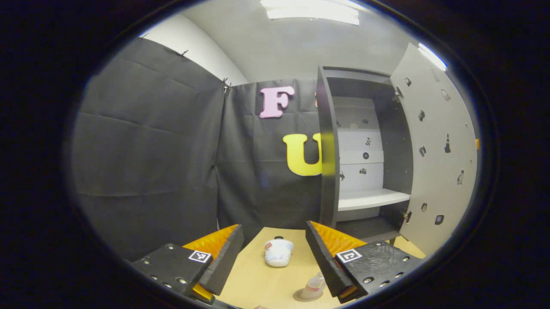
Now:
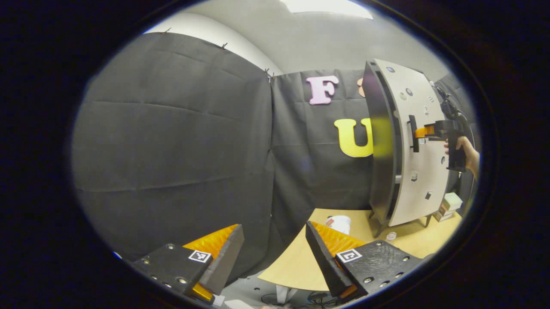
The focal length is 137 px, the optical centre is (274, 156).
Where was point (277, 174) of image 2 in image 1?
[221, 190]
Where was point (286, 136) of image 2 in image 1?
[231, 151]
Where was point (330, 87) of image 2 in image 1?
[284, 99]
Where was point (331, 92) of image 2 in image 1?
[285, 104]
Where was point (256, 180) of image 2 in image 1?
[197, 196]
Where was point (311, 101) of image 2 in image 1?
[261, 114]
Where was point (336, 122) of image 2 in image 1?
[285, 138]
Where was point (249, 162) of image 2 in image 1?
[190, 177]
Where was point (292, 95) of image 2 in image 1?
[243, 107]
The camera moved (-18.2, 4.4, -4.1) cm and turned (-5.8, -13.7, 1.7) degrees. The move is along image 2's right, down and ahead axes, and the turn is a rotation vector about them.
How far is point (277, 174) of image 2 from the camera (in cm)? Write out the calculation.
In image 1: (221, 190)
Lens distortion: too large to triangulate
Estimated depth ≈ 115.6 cm
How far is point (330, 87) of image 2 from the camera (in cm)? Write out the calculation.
In image 1: (284, 99)
Lens distortion: too large to triangulate
Estimated depth ≈ 99.6 cm
